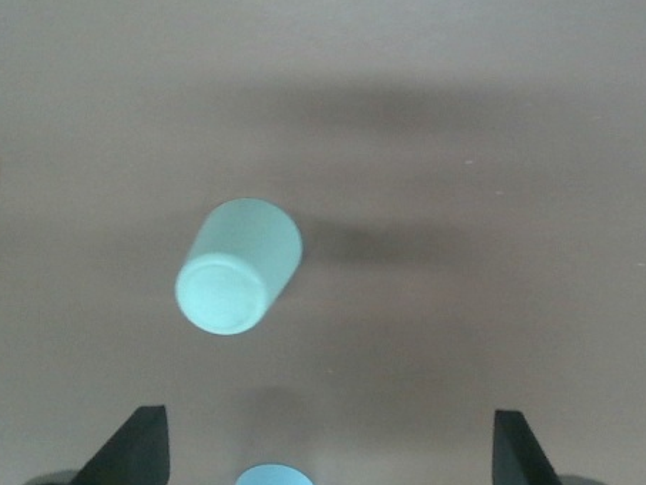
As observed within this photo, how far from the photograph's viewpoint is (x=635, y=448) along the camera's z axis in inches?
17.89

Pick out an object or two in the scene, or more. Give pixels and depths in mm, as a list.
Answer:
- mint cup (238, 267): 333 mm

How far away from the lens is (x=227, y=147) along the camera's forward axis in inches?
15.52

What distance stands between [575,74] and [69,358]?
0.448 metres

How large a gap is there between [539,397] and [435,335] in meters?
0.105

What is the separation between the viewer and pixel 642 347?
41.8cm

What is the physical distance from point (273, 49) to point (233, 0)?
39mm

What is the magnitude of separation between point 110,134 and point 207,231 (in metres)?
0.103

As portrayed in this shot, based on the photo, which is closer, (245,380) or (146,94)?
(146,94)

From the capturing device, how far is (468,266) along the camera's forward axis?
40.8 cm

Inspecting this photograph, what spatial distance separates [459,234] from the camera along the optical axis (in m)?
0.399

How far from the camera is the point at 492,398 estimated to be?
0.449m

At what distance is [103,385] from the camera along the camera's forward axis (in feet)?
1.588

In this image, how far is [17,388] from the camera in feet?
1.620

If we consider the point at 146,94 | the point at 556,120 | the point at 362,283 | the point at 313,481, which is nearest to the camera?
the point at 556,120

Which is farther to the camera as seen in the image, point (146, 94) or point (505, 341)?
point (505, 341)

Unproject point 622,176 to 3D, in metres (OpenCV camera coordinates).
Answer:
(0.211, -0.047, 0.369)

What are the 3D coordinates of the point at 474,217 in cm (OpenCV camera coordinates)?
(11.0, -1.8, 39.3)
